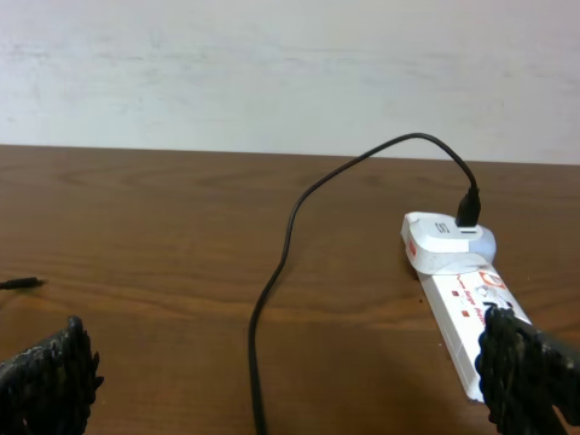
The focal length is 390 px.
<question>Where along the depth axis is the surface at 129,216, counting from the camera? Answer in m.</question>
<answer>0.453 m</answer>
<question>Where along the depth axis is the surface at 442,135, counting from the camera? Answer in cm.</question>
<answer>60.4 cm</answer>
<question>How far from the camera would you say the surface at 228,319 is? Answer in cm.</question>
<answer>32.3 cm</answer>
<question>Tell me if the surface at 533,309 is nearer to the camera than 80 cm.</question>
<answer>Yes</answer>
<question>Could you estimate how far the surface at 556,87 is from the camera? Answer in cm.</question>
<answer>56.4 cm</answer>
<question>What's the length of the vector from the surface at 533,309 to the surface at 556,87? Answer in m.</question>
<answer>0.382 m</answer>
